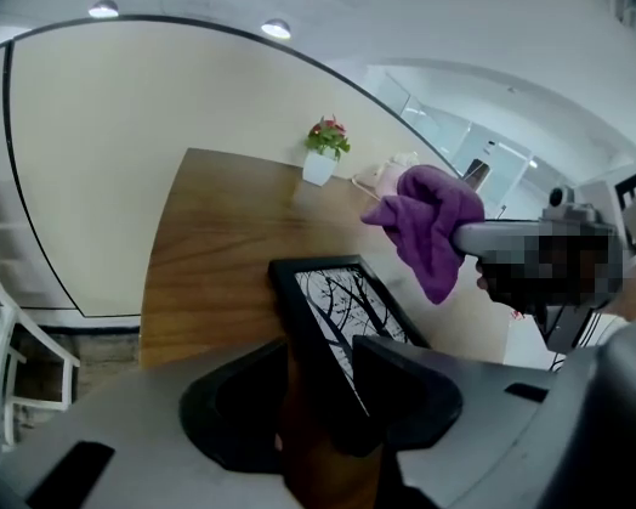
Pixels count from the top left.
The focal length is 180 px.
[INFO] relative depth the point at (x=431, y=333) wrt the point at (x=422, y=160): -50cm
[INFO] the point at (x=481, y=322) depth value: 24cm
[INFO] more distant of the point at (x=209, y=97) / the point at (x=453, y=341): the point at (x=209, y=97)
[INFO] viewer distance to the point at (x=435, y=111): 276cm
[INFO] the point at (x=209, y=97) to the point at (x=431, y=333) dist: 55cm
